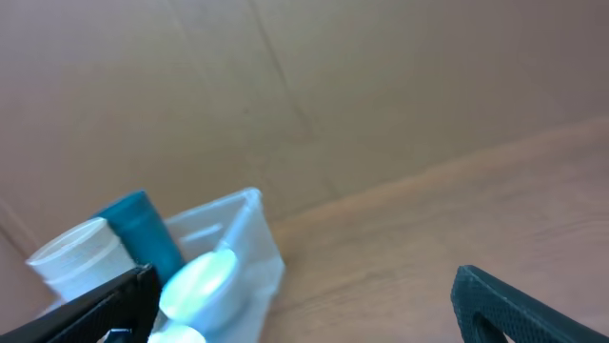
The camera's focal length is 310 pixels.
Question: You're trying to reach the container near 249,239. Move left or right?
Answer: Hmm, left.

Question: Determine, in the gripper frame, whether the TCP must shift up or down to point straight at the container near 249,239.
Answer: The gripper should go down.

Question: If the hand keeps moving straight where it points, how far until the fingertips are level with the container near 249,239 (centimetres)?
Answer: About 26.6 cm.

